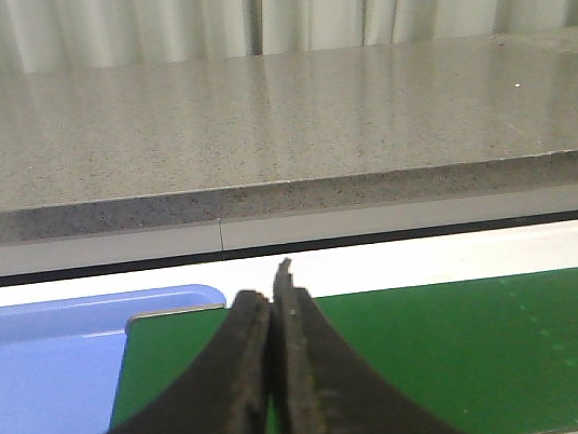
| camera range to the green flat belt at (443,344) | 39 cm |
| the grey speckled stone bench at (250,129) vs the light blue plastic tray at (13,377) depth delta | 26 cm |
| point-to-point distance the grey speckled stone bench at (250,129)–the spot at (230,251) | 20 cm |
